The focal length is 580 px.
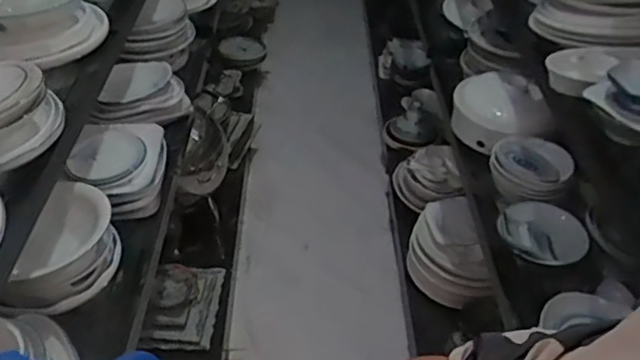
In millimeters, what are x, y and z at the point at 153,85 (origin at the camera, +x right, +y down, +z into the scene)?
(-501, -283, 1751)

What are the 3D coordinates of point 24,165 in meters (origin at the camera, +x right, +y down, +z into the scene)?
(-0.506, -0.024, 0.998)

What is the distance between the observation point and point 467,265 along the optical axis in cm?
173.6

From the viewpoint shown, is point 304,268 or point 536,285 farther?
point 304,268

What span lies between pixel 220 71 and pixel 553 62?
191.9 cm

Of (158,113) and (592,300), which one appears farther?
(158,113)

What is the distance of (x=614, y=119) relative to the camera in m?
0.986

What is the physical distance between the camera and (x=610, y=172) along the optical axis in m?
1.101

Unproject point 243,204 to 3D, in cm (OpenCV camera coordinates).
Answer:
(-32.1, 10.4, 245.1)

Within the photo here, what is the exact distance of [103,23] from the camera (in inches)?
59.12

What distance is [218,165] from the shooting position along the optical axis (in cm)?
203.2

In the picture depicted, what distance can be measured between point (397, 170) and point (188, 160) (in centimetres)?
70.8

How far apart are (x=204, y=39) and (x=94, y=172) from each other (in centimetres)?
101.9

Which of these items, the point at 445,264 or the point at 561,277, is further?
the point at 445,264

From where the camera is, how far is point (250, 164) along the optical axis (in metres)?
2.530

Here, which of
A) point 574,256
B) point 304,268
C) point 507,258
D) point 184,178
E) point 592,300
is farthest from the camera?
point 304,268

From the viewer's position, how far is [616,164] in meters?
1.065

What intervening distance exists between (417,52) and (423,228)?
99.1 centimetres

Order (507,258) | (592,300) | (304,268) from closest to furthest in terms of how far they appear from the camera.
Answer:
(592,300)
(507,258)
(304,268)

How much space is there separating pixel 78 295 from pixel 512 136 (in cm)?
103.3

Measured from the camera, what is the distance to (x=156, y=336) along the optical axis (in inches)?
67.83

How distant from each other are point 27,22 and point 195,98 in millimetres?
816

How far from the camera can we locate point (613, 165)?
42.48 inches
